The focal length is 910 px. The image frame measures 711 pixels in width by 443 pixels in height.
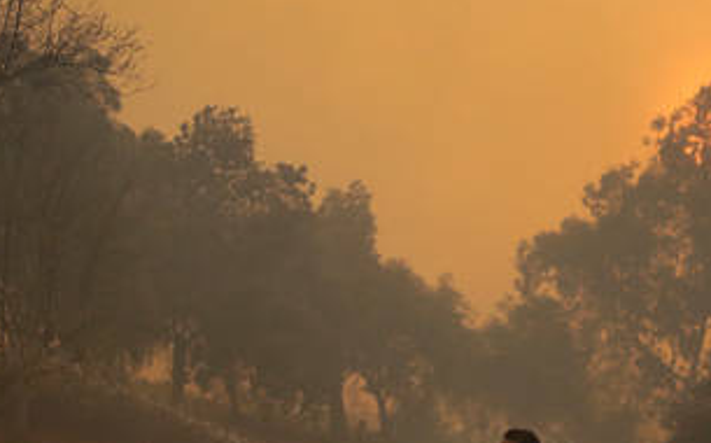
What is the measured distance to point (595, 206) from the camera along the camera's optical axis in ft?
140

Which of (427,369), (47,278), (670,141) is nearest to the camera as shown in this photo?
(47,278)

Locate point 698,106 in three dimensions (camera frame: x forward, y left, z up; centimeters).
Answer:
(3867, -1506, 520)

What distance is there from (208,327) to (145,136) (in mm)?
7160

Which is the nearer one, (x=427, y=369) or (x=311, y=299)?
(x=311, y=299)

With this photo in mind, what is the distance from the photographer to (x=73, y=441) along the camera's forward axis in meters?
25.6

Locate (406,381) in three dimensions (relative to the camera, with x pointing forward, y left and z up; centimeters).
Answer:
(4875, -278, -857)

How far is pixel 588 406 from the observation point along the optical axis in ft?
166

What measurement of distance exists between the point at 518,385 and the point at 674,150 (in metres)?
17.1

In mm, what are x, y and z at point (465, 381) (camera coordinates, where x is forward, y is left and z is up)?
(49118, -5969, -8720)

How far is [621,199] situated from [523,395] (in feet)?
45.5

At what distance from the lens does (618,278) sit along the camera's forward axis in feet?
135

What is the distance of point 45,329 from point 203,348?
17.8 meters

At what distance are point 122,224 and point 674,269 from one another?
78.6 ft

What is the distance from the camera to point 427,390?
1953 inches

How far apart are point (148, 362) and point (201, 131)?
8.48m

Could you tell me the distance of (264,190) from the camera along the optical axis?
115 feet

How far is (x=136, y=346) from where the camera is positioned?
30320 mm

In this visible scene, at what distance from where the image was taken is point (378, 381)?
4667 centimetres

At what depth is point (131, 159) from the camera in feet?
105

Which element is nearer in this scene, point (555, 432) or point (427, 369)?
point (427, 369)

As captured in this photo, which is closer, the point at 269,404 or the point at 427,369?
the point at 269,404

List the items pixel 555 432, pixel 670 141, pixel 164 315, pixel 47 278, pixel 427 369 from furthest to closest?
pixel 555 432 > pixel 427 369 > pixel 670 141 > pixel 164 315 > pixel 47 278
